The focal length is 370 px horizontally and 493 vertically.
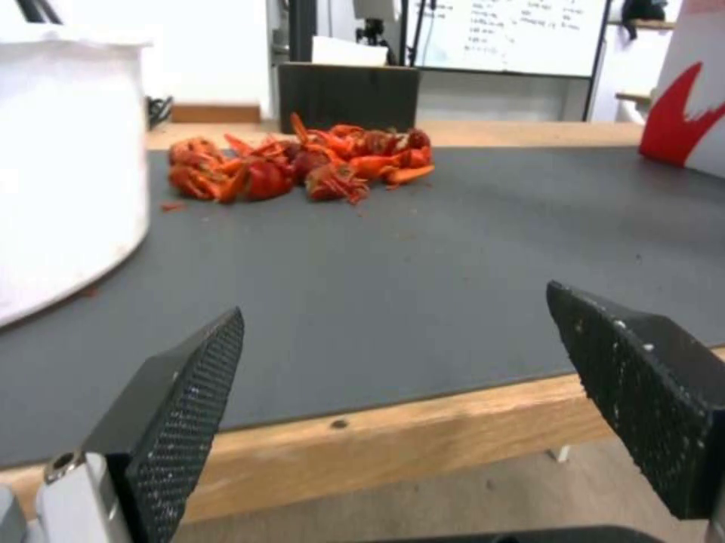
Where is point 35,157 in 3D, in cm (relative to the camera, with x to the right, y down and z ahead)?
(-13.3, -3.6, 14.8)

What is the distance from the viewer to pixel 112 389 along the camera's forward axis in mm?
138

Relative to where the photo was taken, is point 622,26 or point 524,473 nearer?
point 524,473

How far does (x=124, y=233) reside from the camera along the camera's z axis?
203 millimetres

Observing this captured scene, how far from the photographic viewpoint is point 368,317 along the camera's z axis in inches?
7.20

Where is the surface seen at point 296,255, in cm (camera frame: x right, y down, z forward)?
(-4.2, -0.9, 23.4)

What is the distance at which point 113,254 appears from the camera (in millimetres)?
197

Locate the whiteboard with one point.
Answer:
(507, 34)

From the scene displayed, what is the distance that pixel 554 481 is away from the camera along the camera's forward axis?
110.3 centimetres

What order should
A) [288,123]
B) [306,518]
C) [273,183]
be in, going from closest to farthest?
[273,183], [288,123], [306,518]

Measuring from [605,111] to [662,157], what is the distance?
3.007 meters

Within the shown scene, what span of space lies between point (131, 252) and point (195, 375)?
0.172 metres

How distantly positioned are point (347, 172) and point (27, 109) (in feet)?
0.714

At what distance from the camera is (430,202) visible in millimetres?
332

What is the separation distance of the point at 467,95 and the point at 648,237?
298.0cm

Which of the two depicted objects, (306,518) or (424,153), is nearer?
(424,153)

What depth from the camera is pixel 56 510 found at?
6.0cm

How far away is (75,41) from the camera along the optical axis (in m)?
0.148
